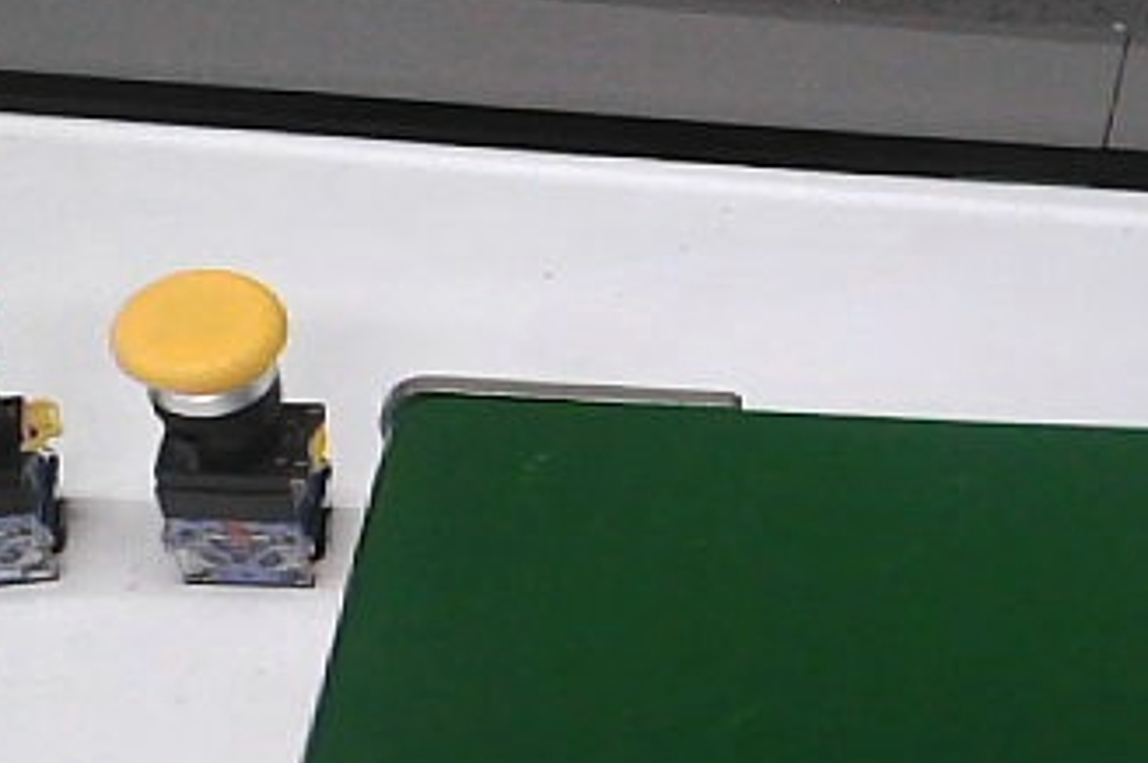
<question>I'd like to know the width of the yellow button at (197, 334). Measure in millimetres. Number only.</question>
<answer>37</answer>
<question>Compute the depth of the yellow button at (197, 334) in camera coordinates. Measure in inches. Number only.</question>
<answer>15.1</answer>
